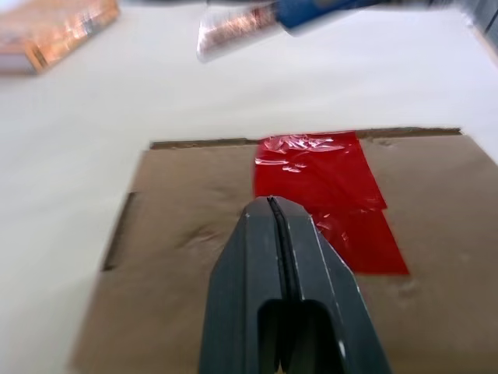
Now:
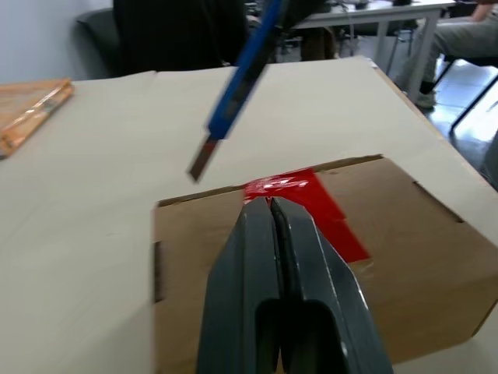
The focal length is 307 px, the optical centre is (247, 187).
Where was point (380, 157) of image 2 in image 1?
[458, 132]
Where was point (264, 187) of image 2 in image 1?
[287, 146]
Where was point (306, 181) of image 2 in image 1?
[343, 149]
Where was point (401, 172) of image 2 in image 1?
[483, 158]
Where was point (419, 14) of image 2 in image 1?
out of view
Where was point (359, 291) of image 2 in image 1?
on the gripper
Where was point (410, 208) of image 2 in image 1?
[488, 213]
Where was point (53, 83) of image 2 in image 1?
[100, 3]
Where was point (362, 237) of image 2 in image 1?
[406, 241]
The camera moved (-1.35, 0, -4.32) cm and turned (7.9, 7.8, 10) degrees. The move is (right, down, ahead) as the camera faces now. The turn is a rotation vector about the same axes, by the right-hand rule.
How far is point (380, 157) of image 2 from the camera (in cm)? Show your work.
In image 1: (458, 132)
Lens distortion: small
Corrected for the turn = (458, 132) rotated by (-7.9, -7.8, -10) degrees = (390, 148)
Disparity in x = 390 - 380 = 10 px
Pixels from centre = 390 - 247 = 143 px
Depth = (focal length · move right - pixels from centre · move ahead) / disparity = (307 · (-1.35) - 143 · (-4.32)) / 10 = (-414.45 - (-617.76)) / 10 = 203.31 / 10 = 20.3 cm
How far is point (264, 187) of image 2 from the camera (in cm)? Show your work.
In image 1: (287, 146)
Lens distortion: small
Corrected for the turn = (287, 146) rotated by (-7.9, -7.8, -10) degrees = (241, 186)
Disparity in x = 241 - 264 = -23 px
Pixels from centre = 241 - 247 = -6 px
Depth = (focal length · move right - pixels from centre · move ahead) / disparity = (307 · (-1.35) - (-6) · (-4.32)) / (-23) = (-414.45 - 25.92) / (-23) = -440.37 / (-23) = 19.1 cm
